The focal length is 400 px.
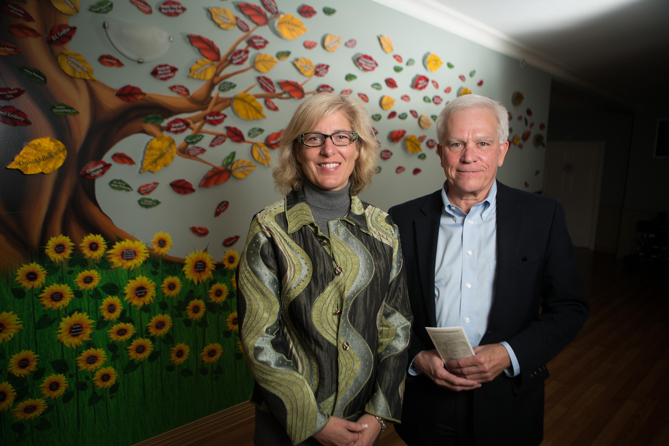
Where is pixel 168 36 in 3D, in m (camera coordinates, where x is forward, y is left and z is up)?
(1.99, 0.83, 0.94)

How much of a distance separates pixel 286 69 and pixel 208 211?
3.24 ft

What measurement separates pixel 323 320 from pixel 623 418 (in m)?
2.67

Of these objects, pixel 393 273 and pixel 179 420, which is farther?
pixel 179 420

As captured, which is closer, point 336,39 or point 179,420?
point 179,420

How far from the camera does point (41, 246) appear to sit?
1765 mm

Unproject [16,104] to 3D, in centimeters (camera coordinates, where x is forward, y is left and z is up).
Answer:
(165, 132, 49)

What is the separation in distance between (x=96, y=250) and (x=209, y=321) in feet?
2.37

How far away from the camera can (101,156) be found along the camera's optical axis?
1873 mm

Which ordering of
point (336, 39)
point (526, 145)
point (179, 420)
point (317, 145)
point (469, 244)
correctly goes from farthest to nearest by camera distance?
point (526, 145) > point (336, 39) > point (179, 420) > point (469, 244) > point (317, 145)

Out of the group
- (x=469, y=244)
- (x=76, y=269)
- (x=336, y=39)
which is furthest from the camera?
(x=336, y=39)

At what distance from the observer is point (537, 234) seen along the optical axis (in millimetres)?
1301

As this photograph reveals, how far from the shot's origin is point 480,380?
121cm

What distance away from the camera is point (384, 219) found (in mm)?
1238

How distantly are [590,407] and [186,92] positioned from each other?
3.26 meters

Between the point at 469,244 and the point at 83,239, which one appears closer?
the point at 469,244

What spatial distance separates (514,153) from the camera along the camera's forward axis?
4523 millimetres

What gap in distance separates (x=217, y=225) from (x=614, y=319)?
14.5 feet

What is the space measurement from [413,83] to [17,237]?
111 inches

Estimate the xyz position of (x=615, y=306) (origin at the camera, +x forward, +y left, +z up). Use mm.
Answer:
(4816, -3413, -1008)

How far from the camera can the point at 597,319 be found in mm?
4336

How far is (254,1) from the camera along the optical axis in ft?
7.36

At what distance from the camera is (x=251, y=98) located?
2.31m
